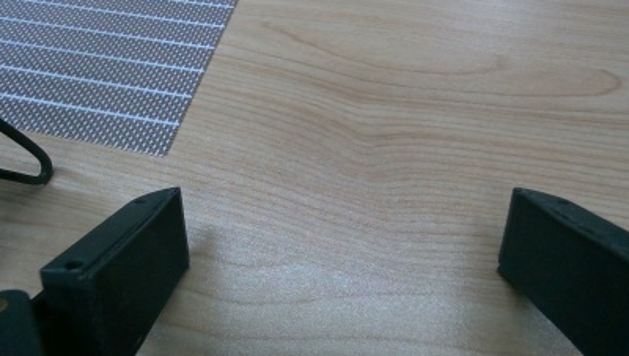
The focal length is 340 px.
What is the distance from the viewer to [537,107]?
12.4 centimetres

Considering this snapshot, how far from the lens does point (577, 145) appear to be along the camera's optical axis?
117mm

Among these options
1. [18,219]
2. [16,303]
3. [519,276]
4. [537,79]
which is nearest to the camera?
[16,303]

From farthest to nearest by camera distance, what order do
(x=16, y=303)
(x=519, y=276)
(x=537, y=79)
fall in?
(x=537, y=79) > (x=519, y=276) > (x=16, y=303)

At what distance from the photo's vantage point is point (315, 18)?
0.14 m

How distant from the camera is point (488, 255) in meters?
0.10

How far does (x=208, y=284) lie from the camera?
0.313 ft

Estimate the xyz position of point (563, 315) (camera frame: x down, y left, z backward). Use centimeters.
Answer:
(2.7, -5.0, -6.7)

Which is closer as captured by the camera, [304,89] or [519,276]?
[519,276]

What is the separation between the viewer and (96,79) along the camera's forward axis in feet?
0.42

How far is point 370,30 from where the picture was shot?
0.14 meters

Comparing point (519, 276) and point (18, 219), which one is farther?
point (18, 219)

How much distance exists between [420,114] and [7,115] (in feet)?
0.49

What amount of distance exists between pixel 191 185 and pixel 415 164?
7.3cm

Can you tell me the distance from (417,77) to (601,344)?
9.8cm

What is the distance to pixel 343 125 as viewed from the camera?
4.72 inches

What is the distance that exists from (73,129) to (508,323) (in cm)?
15.0

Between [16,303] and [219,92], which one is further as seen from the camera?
[219,92]

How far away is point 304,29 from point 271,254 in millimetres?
94

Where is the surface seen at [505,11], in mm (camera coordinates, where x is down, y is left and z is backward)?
(-72, -83, -147)

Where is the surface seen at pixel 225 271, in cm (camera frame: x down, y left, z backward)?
(2.7, 2.5, -9.7)

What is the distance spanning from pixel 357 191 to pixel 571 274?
0.06 meters

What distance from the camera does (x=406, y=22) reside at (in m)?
0.14
